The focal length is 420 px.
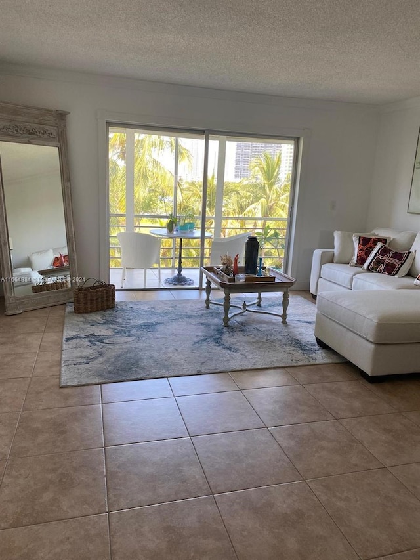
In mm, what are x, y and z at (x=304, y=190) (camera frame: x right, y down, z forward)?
(1218, -1155, 5492)

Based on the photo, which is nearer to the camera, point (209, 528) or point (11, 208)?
point (209, 528)

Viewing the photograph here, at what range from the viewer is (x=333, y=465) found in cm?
207

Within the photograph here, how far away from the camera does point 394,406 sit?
266cm

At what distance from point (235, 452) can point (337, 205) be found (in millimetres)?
4282

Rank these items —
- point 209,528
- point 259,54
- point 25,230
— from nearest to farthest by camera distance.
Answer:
point 209,528 → point 259,54 → point 25,230

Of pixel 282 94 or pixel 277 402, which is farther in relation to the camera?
pixel 282 94

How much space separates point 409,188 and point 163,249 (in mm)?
3257

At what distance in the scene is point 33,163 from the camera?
4.30 metres

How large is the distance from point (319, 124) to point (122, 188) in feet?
8.81

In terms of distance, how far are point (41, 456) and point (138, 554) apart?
0.76 metres

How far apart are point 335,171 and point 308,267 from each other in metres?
1.30

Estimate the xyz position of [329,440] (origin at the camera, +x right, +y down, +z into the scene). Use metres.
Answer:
(0.64, 0.86, 2.27)

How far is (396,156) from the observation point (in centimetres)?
530

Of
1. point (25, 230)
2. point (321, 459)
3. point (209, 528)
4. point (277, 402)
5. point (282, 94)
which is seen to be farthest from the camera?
point (282, 94)

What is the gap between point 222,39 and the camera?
10.7 ft

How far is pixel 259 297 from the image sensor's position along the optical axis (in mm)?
4707

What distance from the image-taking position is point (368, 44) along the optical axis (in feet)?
10.4

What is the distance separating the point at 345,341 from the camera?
317 cm

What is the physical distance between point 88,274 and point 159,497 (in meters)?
3.57

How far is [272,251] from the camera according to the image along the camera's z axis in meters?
5.77

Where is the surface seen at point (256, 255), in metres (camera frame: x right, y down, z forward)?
(0.46, -0.25, 4.25)

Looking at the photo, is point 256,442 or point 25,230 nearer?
point 256,442
